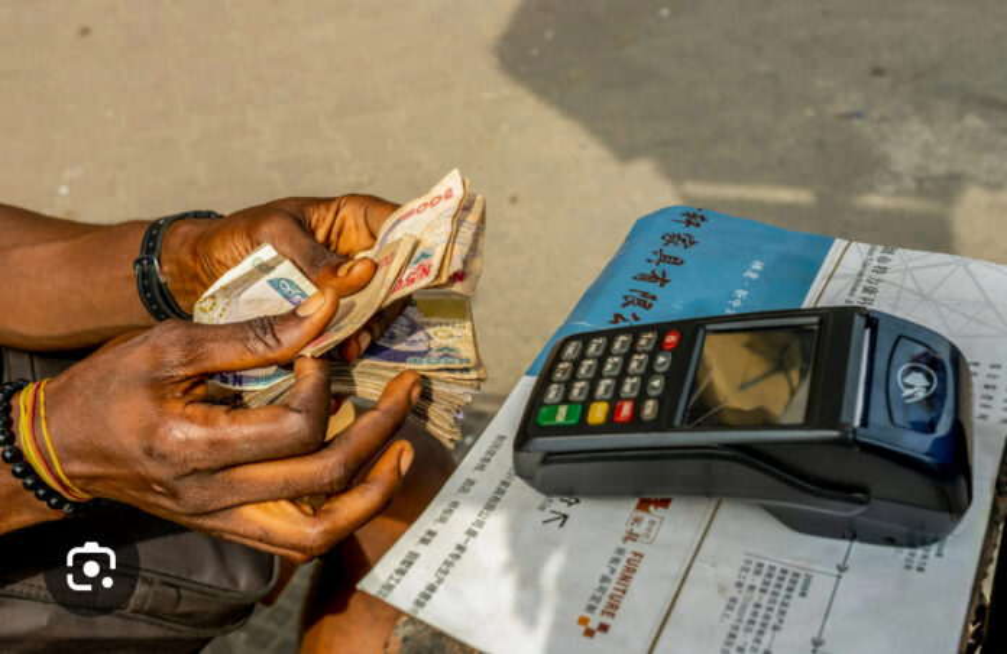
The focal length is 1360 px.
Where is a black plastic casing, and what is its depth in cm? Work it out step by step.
Location: (787, 459)
Opposite edges: (514, 446), (970, 433)
Size in the image = √((970 − 514)² + (446 − 433)²) = 456 px
Real size ≈ 18.0 cm
Depth = focal length × real size ÷ size in the image = 1360 × 18.0 ÷ 456 = 53.7 cm
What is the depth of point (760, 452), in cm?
53.8
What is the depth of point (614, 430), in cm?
56.7
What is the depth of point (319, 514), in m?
0.614
